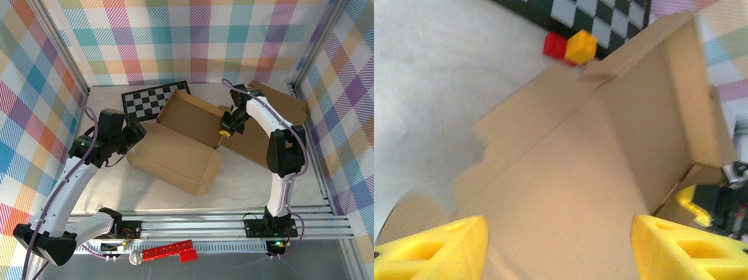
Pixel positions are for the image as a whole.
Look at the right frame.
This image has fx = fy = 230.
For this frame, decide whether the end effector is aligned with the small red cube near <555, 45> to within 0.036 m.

No

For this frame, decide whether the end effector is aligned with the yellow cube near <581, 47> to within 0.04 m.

No

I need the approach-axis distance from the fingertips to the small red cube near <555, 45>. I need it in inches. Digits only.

13.0

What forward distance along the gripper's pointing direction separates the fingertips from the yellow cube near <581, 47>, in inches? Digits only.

12.1

